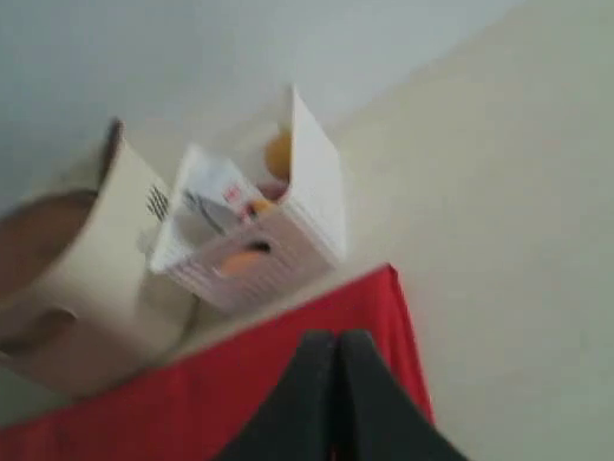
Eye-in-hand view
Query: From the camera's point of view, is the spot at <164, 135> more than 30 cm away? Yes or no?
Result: yes
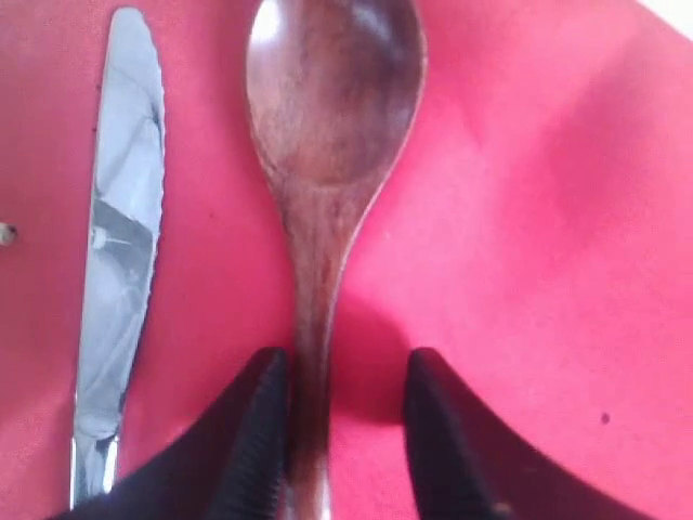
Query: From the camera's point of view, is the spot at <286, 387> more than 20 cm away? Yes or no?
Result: no
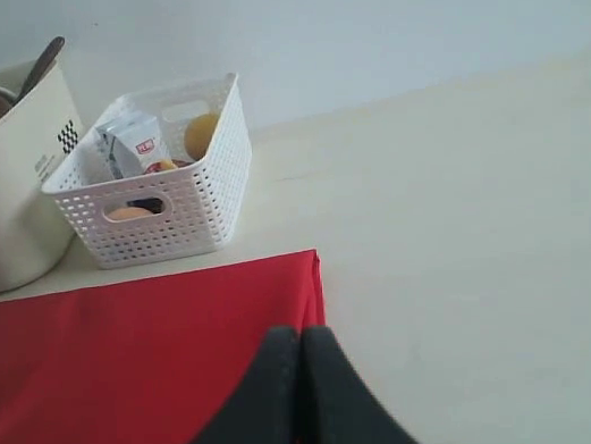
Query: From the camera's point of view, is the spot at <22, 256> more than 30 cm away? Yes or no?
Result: yes
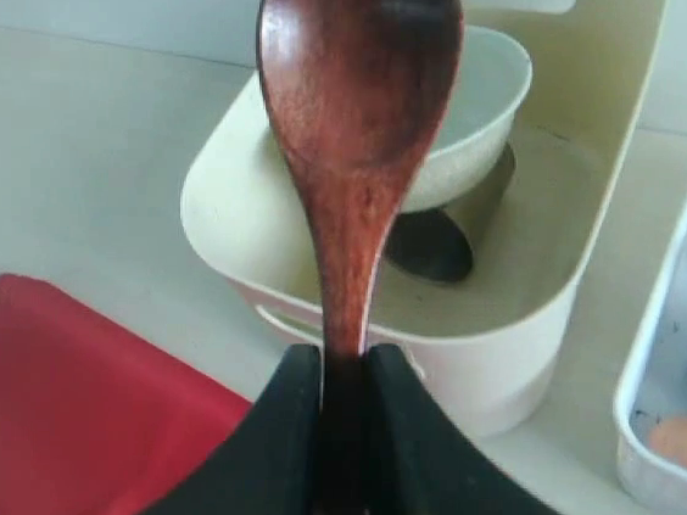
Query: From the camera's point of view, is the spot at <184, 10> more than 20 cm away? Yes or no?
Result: yes
